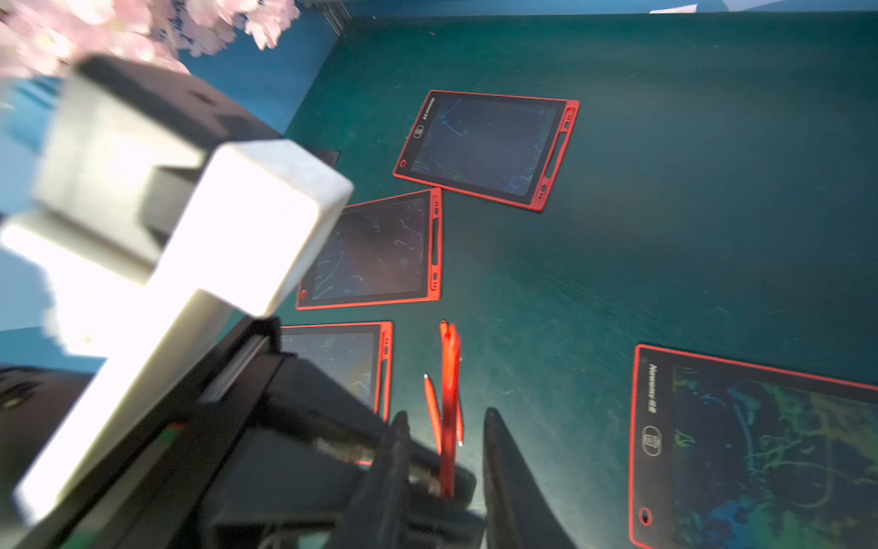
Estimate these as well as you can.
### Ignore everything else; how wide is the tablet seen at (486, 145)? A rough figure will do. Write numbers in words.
one hundred forty-five millimetres

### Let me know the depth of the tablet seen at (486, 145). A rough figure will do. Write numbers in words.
four hundred sixteen millimetres

